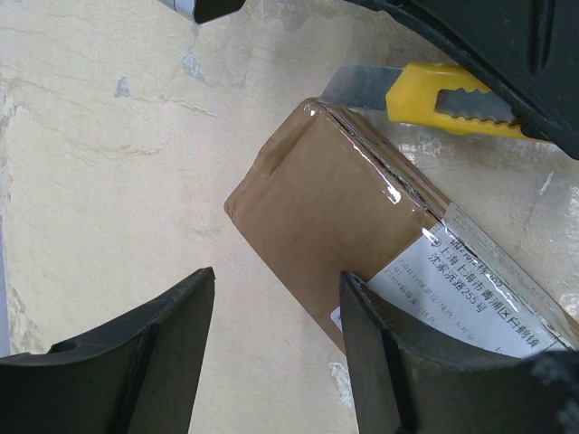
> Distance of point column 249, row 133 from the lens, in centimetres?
24.3
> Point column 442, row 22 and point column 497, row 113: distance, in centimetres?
4.0
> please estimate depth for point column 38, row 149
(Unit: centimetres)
33.0
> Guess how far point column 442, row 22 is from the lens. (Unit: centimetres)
9.8
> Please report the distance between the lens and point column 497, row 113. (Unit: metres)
0.120
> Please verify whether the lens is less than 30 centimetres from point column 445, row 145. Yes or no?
Yes.
